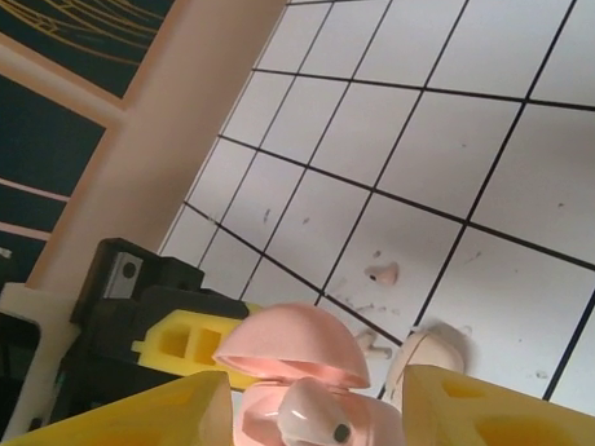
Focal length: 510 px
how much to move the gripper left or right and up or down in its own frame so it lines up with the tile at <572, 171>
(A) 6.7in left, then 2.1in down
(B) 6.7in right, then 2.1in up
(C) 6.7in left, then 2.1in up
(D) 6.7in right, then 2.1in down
D
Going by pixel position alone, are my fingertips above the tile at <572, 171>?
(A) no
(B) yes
A
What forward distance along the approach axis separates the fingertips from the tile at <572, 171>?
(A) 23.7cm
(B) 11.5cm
A
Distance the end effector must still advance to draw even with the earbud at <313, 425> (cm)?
0.9cm
